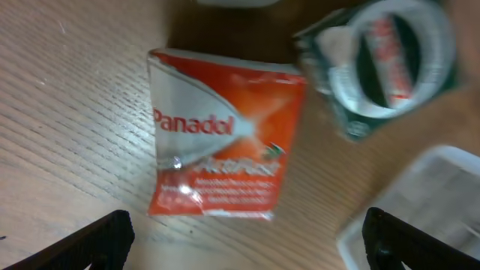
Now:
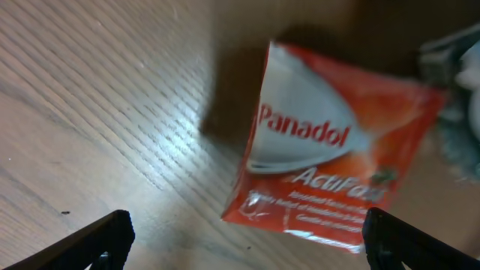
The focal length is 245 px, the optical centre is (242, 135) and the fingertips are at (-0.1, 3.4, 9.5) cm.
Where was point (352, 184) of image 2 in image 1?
[247, 164]
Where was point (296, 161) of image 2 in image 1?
[194, 153]
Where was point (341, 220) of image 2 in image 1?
[247, 194]
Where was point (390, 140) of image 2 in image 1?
[270, 122]
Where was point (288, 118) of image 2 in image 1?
[176, 119]
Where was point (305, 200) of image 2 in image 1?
[211, 184]
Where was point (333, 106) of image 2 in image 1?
[213, 102]
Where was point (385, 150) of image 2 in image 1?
[268, 131]
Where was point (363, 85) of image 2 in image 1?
[235, 79]
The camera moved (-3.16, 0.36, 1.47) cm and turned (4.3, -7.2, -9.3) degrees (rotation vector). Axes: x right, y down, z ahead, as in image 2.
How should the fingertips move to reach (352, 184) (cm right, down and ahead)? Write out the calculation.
Match in image 1: (247, 164)
Lens distortion: small
Corrected for the turn = (247, 164) rotated by (-4.3, 7.2, 9.3) degrees = (272, 186)
Shift in x = 272 - 352 = -80 px
Pixels from centre = 272 - 242 = 30 px
Depth = (focal length · move right - pixels from centre · move ahead) / shift = (245 · (-3.16) - 30 · 1.47) / (-80) = (-774.2 - 44.1) / (-80) = -818.3 / (-80) = 10.2 cm
Right of the camera = (x - centre x) · depth / focal length = (352 - 242) · 10.2 / 245 = 4.6 cm
Down from the camera = (y - centre y) · depth / focal length = (184 - 135) · 10.2 / 245 = 2.0 cm
Offset = (right, down, depth) - fingertips = (4.6, 2.0, 10.2) - (-0.1, 3.4, 9.5) = (4.7, -1.4, 0.7) cm
Between the fingers? maybe
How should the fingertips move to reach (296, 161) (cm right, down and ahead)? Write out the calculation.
Match in image 1: (194, 153)
Lens distortion: small
Corrected for the turn = (194, 153) rotated by (-4.3, 7.2, 9.3) degrees = (221, 166)
Shift in x = 221 - 296 = -75 px
Pixels from centre = 221 - 242 = -21 px
Depth = (focal length · move right - pixels from centre · move ahead) / shift = (245 · (-3.16) - (-21) · 1.47) / (-75) = (-774.2 - (-30.87)) / (-75) = -743.33 / (-75) = 9.9 cm
Right of the camera = (x - centre x) · depth / focal length = (296 - 242) · 9.9 / 245 = 2.2 cm
Down from the camera = (y - centre y) · depth / focal length = (161 - 135) · 9.9 / 245 = 1.1 cm
Offset = (right, down, depth) - fingertips = (2.2, 1.1, 9.9) - (-0.1, 3.4, 9.5) = (2.3, -2.3, 0.4) cm
Between the fingers? no
